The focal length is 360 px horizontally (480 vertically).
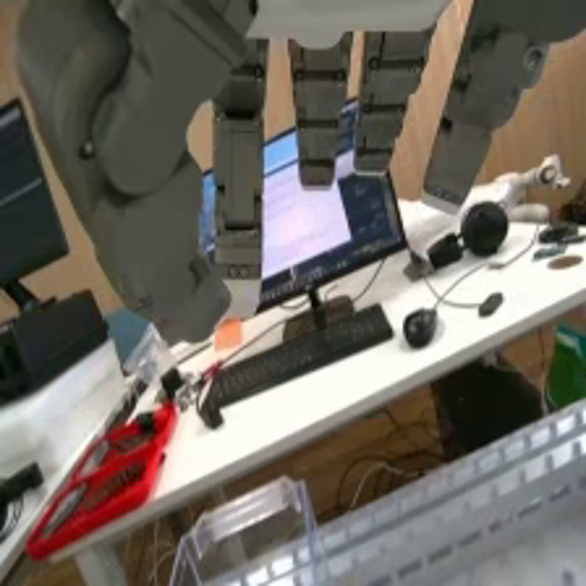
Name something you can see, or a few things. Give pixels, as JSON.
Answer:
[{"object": "clear container", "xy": [249, 514]}]

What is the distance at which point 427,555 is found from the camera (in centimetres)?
28.6

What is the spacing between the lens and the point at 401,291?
37.73 inches

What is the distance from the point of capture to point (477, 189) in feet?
3.607

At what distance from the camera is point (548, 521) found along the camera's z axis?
0.261 metres

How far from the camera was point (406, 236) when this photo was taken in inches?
39.70

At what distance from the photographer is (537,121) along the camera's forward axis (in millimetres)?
2678

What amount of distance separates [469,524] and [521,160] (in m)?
3.024

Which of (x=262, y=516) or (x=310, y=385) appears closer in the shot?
(x=262, y=516)

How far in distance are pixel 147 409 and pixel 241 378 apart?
0.302 metres

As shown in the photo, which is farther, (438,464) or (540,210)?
(540,210)

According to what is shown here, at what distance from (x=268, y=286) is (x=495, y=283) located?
21.59 inches

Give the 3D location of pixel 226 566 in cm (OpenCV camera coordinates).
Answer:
(-6.2, 18.3, 31.5)

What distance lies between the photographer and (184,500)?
0.603 m

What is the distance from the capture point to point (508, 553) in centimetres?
25.4

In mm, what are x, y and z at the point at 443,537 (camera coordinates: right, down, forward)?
(118, 150, 288)

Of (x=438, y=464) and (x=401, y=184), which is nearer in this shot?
(x=438, y=464)

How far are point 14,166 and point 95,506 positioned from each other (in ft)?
2.437
